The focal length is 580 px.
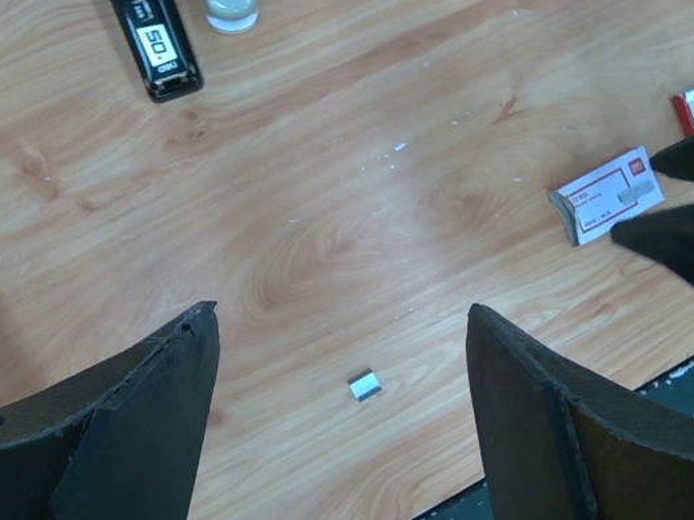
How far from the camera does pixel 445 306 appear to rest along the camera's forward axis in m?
0.36

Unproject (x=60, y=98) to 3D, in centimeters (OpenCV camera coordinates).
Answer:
(-16.1, -9.1, 32.1)

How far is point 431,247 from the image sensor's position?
358 mm

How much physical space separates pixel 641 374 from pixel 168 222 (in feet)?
1.04

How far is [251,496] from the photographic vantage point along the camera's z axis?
345 millimetres

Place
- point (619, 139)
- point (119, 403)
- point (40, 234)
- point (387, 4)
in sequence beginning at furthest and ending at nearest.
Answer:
point (619, 139) > point (387, 4) > point (40, 234) > point (119, 403)

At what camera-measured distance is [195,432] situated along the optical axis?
0.414ft

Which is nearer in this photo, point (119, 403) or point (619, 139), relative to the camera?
point (119, 403)

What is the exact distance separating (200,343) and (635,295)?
0.34 meters

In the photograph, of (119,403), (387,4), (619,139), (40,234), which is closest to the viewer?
(119,403)

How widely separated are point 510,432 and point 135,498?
6.8 centimetres

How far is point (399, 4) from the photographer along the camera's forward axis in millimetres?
350

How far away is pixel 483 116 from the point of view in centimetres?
36.1

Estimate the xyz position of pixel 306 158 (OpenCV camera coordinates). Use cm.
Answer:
(-2.4, -6.1, 34.4)

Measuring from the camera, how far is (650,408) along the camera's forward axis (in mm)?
85

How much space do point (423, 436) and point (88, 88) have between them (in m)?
0.29

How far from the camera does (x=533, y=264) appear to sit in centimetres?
36.9

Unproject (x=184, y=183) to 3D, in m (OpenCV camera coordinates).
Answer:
(-0.094, -0.045, 0.333)

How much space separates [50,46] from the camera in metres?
0.32

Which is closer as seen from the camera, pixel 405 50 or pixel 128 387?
pixel 128 387

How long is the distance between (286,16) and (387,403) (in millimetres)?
242

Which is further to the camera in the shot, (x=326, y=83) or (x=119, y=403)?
(x=326, y=83)

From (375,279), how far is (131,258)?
0.14 meters
